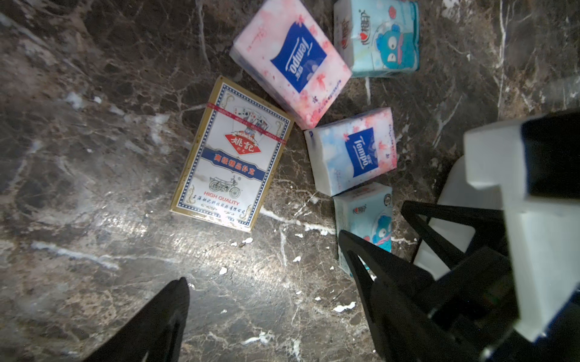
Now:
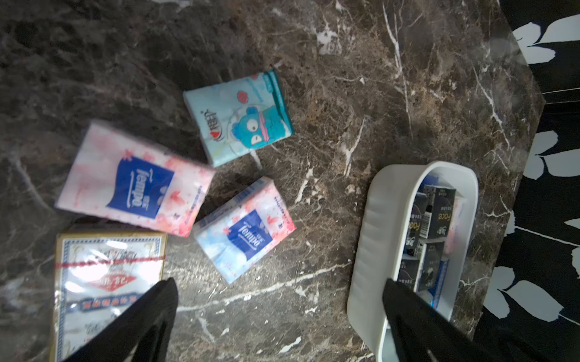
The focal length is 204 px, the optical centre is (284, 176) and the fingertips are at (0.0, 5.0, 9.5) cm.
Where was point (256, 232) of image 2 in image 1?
[367, 152]
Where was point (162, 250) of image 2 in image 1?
[287, 135]
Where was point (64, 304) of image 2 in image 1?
[202, 146]
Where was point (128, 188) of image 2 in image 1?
[291, 52]
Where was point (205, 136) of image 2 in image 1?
[354, 36]
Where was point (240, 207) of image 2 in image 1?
[361, 120]
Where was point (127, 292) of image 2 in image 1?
[249, 162]
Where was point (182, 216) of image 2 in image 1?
[318, 102]
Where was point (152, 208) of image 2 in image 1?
[301, 81]
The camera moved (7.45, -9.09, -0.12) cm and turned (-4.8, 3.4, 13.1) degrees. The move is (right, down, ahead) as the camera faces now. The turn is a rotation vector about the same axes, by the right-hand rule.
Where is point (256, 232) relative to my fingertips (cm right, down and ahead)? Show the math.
Match in image 1: (367, 152)
Lens distortion: small
With the camera's turn undone = (367, 152) rotated by (4.8, -3.4, -13.1) degrees = (345, 118)
Shift in y = 118 - 232 = -114 px
Pixels from centre = 118 - 176 = -58 px
Depth = (focal length * move down - pixels from centre * move ahead) / shift = (204 * (-9.09) - (-58) * (-0.12)) / (-114) = (-1854.36 - 6.96) / (-114) = -1861.32 / (-114) = 16.3 cm
Right of the camera: about -2.2 cm
Down from the camera: about 4.2 cm
Offset = (right, down, depth) - fingertips = (-2.2, 4.2, 16.3) - (0.0, 5.0, 9.5) = (-2.2, -0.8, 6.8) cm
Would closing now pinch that exact spot? no
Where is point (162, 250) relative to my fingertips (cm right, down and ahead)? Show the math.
Match in image 1: (287, 135)
Lens distortion: small
With the camera's turn undone = (287, 135) rotated by (4.8, -3.4, -13.1) degrees = (263, 119)
Shift in y = 119 - 250 = -131 px
Pixels from centre = 119 - 176 = -57 px
Depth = (focal length * move down - pixels from centre * move ahead) / shift = (204 * (-9.09) - (-57) * (-0.12)) / (-131) = (-1854.36 - 6.84) / (-131) = -1861.2 / (-131) = 14.2 cm
Right of the camera: about -8.5 cm
Down from the camera: about 4.9 cm
Offset = (right, down, depth) - fingertips = (-8.5, 4.9, 14.2) - (0.0, 5.0, 9.5) = (-8.5, -0.1, 4.7) cm
Would closing now pinch that exact spot? no
